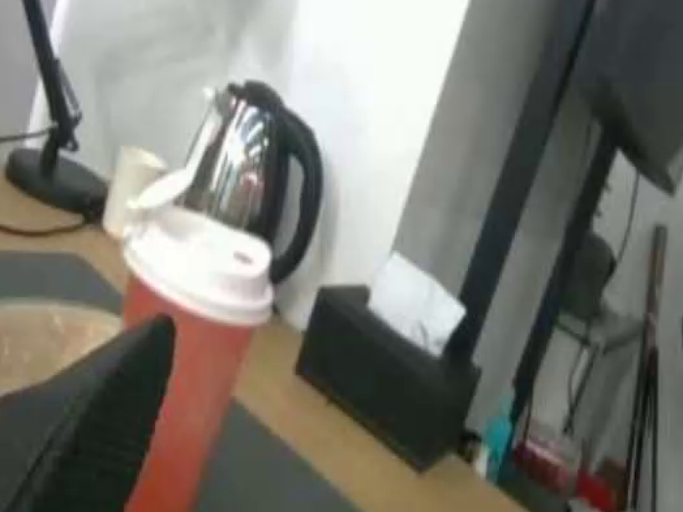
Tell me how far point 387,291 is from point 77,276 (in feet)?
1.27

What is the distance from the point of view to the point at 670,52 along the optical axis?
906mm

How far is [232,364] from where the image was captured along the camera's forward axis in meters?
0.38

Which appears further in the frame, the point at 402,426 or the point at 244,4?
the point at 244,4

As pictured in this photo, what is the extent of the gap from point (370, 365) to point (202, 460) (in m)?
0.41

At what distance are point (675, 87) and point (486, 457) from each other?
564 mm

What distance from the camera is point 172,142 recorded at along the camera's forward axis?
114.9 cm

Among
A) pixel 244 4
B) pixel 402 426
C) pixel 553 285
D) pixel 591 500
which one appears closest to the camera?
pixel 402 426

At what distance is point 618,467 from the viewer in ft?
9.75

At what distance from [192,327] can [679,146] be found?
122.2 cm

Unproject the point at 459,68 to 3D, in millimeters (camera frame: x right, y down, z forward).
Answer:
(167, -198, 887)

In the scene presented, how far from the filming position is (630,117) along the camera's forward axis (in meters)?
0.82

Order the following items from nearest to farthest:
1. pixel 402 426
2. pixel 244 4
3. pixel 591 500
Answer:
pixel 402 426
pixel 244 4
pixel 591 500

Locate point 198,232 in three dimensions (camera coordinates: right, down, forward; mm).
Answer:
(-85, -10, 383)

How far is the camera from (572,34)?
88.7cm

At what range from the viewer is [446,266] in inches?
41.55

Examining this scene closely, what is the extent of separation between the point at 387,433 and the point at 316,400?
0.10m

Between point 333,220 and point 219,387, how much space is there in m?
0.60

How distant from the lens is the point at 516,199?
93.4cm

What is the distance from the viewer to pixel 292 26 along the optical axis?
101.0 cm

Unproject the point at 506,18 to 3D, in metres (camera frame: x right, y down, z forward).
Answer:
(0.249, -0.267, 0.942)

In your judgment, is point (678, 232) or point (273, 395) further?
point (678, 232)

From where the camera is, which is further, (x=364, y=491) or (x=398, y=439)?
(x=398, y=439)
